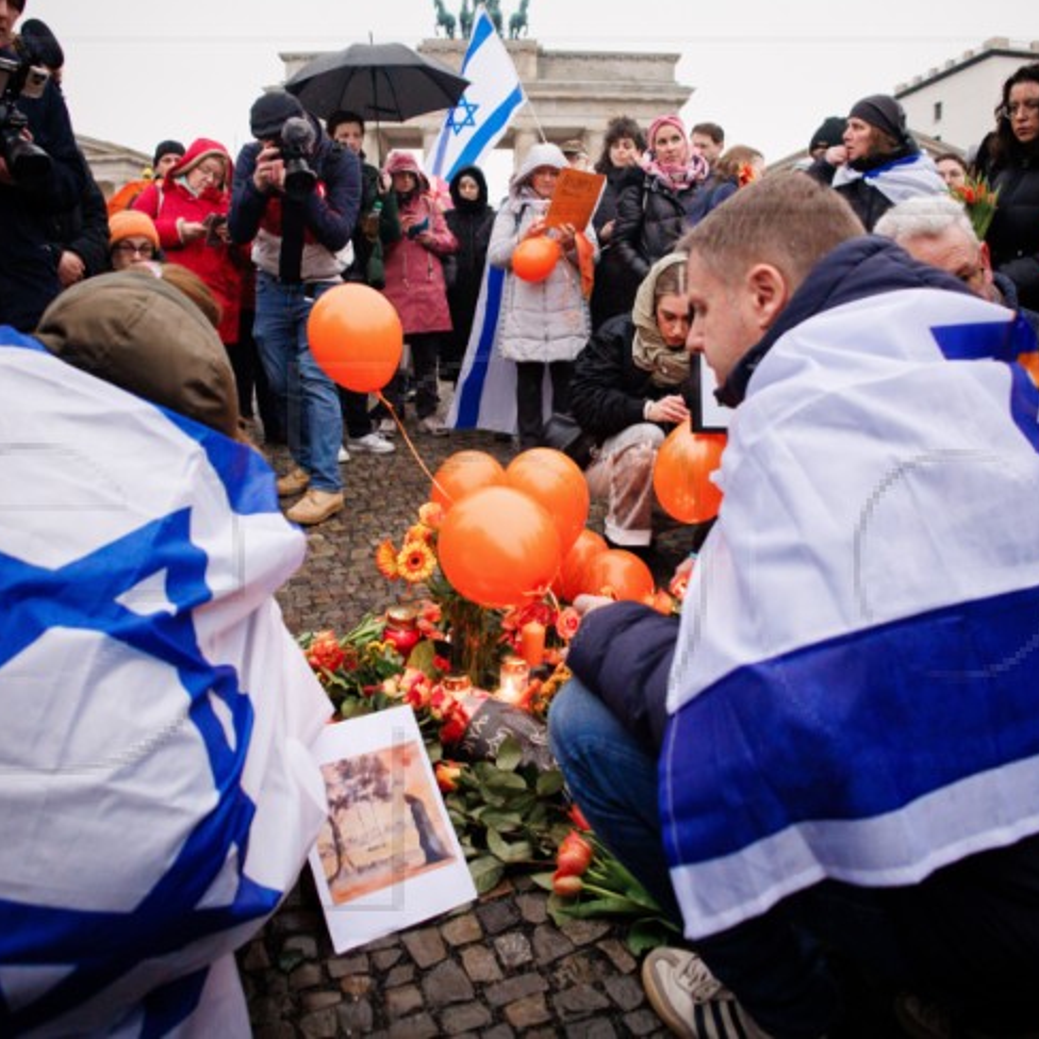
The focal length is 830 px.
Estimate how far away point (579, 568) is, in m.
3.199
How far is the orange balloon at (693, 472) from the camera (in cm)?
310.2
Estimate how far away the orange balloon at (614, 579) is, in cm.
312.3
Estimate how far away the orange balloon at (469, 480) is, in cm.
333.0
